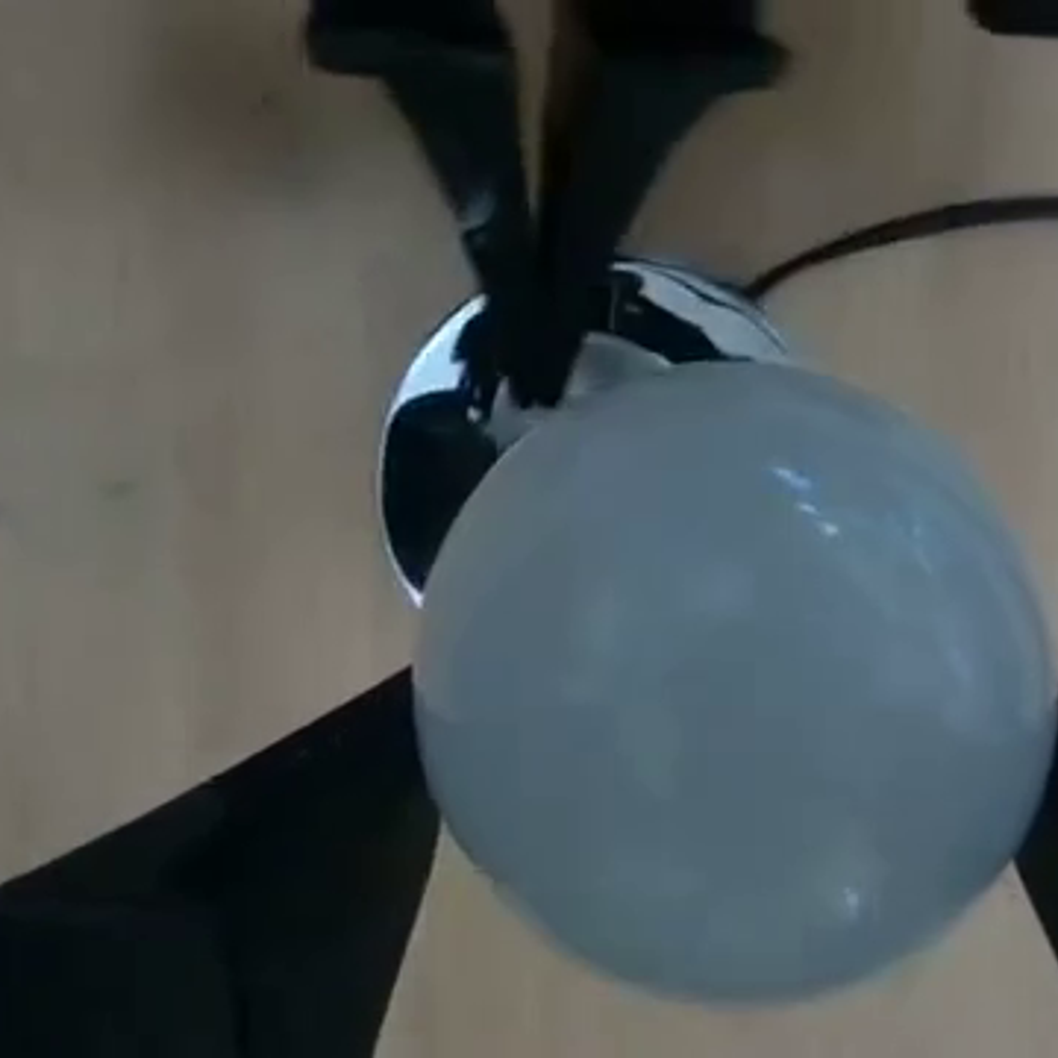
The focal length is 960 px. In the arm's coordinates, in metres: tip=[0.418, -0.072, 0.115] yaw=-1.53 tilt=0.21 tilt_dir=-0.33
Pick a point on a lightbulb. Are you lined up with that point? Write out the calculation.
Lightbulb: pixel (736, 677)
Going straight down, the gripper lands at: (713, 698)
Error right in the image ≈ -0.003 m
Error up in the image ≈ 0.012 m
Image right, in the arm's axes = (cos(yaw), sin(yaw)) = (cos(-1.53), sin(-1.53)) = (0.041, -0.999)
Image up, in the arm's axes = (-sin(yaw), cos(yaw)) = (0.999, 0.041)
Move = error right × image right + error up × image up = -0.003 × (0.041, -0.999) + 0.012 × (0.999, 0.041) = (0.012, 0.003) m
Goal = tip + move = (0.418, -0.072) + (0.012, 0.003) = (0.430, -0.069) m
Distance to move = √(0.012² + 0.003²) = 0.012 m
Lined up (within 0.02 m)? 0.012 < 0.02, so yes
